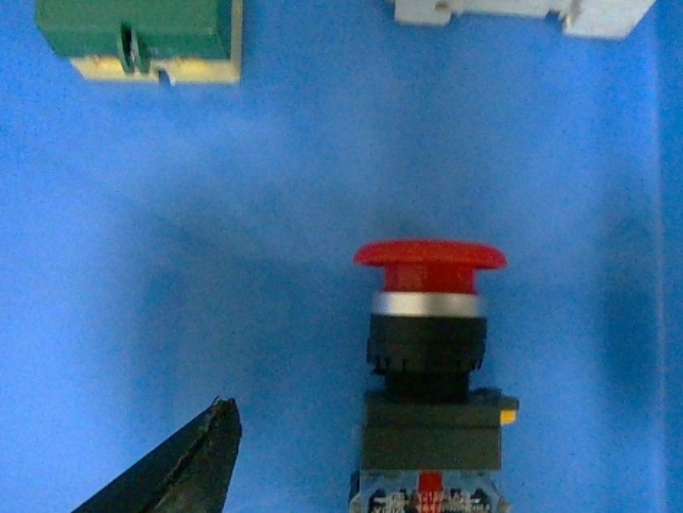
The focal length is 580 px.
**Would the tool's pointing direction hit within 3 centimetres of the button at (428, 416)? Write 1 for yes and 0 for no.**
1

**How far does the arm still need to advance before the fingertips are even with the button at (428, 416) (cm)?**
1.8 centimetres from the fingertips.

